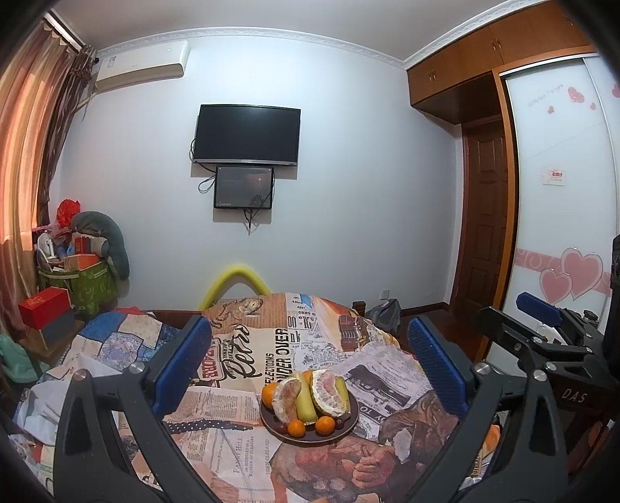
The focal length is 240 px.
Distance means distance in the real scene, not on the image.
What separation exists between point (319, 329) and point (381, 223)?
135.5cm

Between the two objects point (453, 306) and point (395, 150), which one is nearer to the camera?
point (395, 150)

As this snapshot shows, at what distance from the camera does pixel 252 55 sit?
1.376 m

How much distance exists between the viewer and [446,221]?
2133 millimetres

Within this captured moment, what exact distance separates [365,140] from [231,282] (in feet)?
4.985

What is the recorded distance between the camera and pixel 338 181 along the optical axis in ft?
5.758

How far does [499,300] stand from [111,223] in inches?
101.36

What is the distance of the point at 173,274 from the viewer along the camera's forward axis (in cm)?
151.8

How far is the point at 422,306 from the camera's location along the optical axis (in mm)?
2254

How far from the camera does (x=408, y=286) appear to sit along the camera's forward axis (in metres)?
2.137

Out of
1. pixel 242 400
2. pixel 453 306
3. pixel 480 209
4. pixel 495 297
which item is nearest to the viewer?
pixel 242 400

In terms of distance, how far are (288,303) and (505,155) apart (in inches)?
85.02

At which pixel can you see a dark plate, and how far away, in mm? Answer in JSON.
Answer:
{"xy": [271, 424], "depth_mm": 344}

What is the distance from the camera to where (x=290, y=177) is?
1.651 m

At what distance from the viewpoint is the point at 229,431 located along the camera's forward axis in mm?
311

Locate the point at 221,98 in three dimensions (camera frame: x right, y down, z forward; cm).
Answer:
(-65.3, -110.8, 140.0)

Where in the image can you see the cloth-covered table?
[240,456]

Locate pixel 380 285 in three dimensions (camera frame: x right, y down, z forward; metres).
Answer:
(0.612, 0.318, 2.031)
